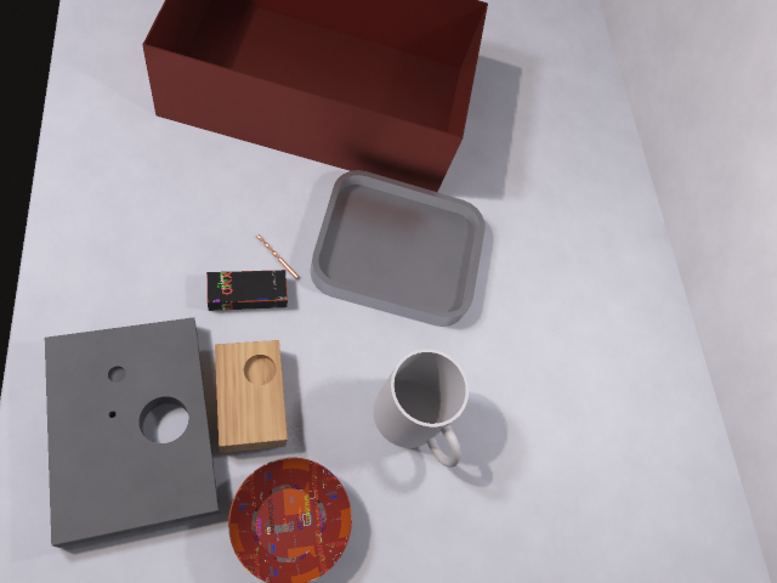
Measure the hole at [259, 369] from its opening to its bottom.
8 millimeters

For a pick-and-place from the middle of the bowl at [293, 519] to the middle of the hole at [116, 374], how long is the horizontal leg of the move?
227 millimeters

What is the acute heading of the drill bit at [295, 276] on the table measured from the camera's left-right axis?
46°

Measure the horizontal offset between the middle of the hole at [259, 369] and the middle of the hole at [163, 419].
105 millimeters

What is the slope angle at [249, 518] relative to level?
50°

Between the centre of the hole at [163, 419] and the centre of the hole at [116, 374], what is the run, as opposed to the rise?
67 millimeters

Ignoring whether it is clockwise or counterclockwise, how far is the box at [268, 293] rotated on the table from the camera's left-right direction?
7°

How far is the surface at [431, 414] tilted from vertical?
90°

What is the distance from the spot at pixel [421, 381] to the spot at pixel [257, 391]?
182 millimeters

